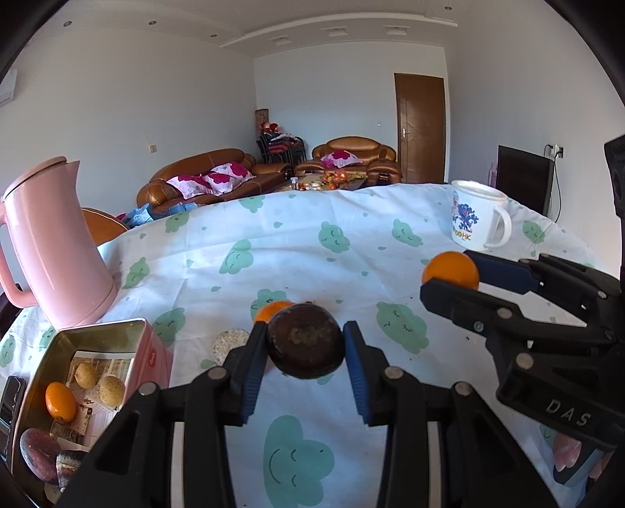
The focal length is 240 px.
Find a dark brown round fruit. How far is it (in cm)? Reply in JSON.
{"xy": [304, 337], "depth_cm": 10.4}
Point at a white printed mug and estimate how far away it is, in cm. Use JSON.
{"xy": [478, 208], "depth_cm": 27.7}
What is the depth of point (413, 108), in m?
3.107
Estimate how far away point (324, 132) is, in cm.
376.1
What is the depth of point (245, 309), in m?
0.243
